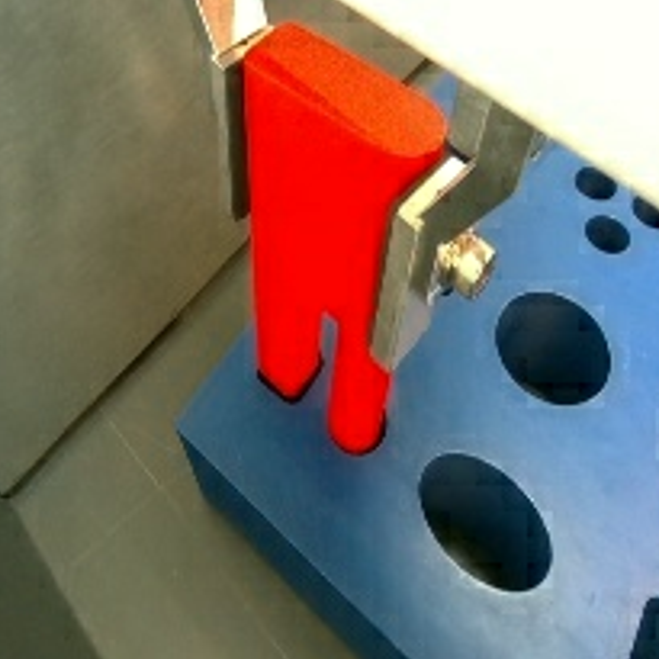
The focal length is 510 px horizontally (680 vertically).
What is the distance between the camera and the surface at (339, 226) in meters? -> 0.131
What is the distance between the camera and the surface at (544, 20) in meters? -> 0.069
What is the distance between the camera and the surface at (596, 448) in meters? -> 0.187
What is the distance between the camera and the surface at (509, 509) in meters? -> 0.190
